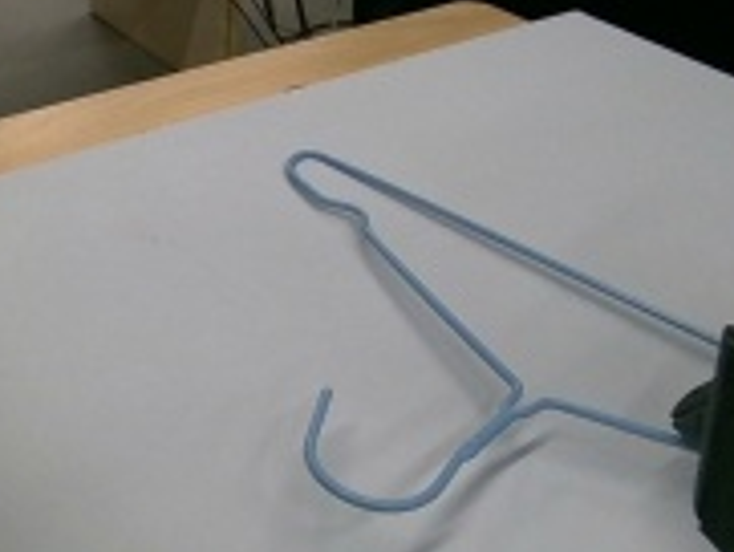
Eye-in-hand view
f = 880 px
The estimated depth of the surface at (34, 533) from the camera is 28 cm.
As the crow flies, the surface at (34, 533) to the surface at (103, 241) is 17 cm.
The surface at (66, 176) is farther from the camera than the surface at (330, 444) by 12 cm.
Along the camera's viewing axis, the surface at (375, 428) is 34 cm out.
